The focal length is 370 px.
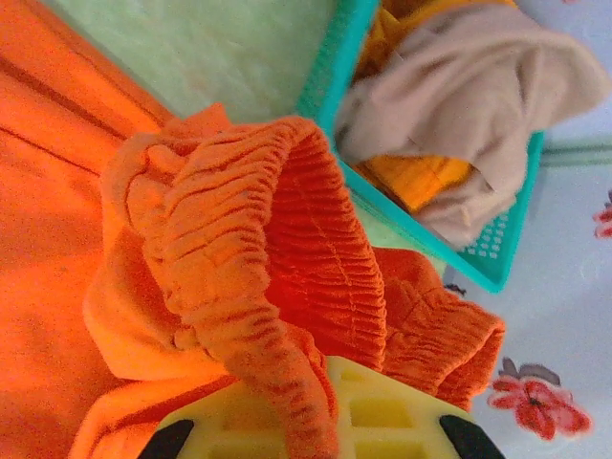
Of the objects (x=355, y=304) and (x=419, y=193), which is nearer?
(x=355, y=304)

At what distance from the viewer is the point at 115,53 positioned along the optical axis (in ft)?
0.865

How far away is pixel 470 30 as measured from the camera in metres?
0.267

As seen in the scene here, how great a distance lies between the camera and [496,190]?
0.335 metres

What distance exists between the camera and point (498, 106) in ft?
0.975

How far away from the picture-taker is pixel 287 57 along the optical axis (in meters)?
0.356

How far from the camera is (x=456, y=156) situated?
1.041ft

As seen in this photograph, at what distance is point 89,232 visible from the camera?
0.255 m

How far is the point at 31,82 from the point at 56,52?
26 mm

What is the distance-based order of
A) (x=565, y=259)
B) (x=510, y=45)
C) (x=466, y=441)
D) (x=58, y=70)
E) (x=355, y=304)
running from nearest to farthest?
(x=466, y=441) → (x=355, y=304) → (x=58, y=70) → (x=510, y=45) → (x=565, y=259)

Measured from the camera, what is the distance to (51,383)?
0.248 meters

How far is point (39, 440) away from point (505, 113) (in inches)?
16.34

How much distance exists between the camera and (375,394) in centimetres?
7.3

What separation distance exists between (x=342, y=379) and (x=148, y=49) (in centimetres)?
28.9

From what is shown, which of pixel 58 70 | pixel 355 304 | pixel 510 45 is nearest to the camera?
pixel 355 304

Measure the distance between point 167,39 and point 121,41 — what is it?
3.4 cm

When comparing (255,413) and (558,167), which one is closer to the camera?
(255,413)

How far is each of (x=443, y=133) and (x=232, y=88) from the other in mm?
184

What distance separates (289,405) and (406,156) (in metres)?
0.303

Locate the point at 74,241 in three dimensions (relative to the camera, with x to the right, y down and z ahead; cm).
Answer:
(-15.9, 0.8, 24.9)

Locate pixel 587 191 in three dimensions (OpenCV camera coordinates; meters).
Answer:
(0.404, -0.056, 0.533)

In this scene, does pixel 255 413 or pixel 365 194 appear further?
pixel 365 194

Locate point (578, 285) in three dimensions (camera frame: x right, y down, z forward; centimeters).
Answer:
(36.4, 7.5, 49.8)
